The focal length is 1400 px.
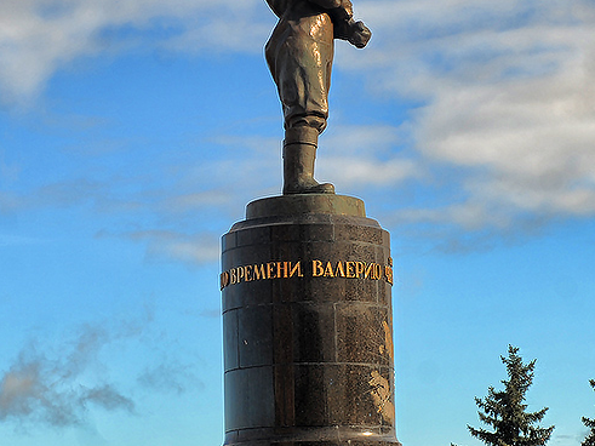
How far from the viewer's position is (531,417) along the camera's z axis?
32.6m

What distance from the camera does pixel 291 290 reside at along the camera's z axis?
1835 cm

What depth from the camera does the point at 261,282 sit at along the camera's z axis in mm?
18497

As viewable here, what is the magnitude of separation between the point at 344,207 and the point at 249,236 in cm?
141

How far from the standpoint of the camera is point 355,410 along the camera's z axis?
18.0m

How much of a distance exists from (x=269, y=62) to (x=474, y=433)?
15568 millimetres

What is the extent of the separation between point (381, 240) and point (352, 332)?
1.46 meters

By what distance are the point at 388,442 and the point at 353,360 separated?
117 cm

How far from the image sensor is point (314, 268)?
60.3ft

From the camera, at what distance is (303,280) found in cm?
1835

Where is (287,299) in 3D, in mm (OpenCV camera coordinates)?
(-125, 1012, 18315)

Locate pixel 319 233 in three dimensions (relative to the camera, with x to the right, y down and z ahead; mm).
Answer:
(292, 140, 18540)

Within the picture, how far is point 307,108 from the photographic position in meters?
19.5

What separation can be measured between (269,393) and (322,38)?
506 centimetres

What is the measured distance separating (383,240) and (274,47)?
316 cm

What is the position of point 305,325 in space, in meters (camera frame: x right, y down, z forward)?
(0.11, 1.34, 18.19)

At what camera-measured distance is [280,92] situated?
1964 cm

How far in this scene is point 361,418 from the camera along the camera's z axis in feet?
59.2
